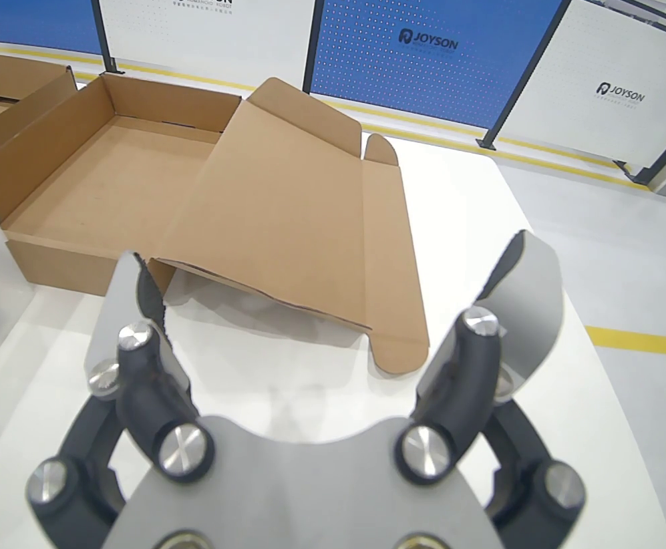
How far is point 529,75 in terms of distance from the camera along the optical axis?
2.078m

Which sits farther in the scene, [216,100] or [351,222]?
[216,100]

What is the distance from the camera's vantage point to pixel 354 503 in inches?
2.24

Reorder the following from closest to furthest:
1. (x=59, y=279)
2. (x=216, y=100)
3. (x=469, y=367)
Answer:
(x=469, y=367), (x=59, y=279), (x=216, y=100)

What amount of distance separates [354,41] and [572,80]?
153.1cm

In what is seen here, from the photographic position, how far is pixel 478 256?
0.431 m

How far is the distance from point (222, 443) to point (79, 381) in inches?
10.23

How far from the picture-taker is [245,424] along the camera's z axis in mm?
256

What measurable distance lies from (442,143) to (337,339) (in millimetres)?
2383

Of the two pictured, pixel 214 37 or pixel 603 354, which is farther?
pixel 214 37

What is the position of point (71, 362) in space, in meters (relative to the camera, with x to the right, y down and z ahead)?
(-0.214, 0.074, 0.248)

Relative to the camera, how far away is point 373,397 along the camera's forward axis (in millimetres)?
292

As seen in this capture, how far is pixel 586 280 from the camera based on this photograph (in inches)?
66.79

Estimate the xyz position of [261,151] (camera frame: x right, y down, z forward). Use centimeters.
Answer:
(-8.9, -15.4, 38.3)

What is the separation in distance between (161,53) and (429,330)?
8.830 feet

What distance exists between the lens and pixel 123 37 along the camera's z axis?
1.903 m

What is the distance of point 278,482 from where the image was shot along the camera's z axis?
0.192 feet

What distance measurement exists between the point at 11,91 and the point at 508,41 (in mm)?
2555

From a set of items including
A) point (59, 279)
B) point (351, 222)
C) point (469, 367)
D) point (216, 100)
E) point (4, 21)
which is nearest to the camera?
point (469, 367)

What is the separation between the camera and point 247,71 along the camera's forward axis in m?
2.127

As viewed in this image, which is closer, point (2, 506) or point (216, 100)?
point (2, 506)

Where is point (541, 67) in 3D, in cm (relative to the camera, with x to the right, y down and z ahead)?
(142.2, -138.7, 203.1)

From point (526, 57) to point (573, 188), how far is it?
0.971 metres
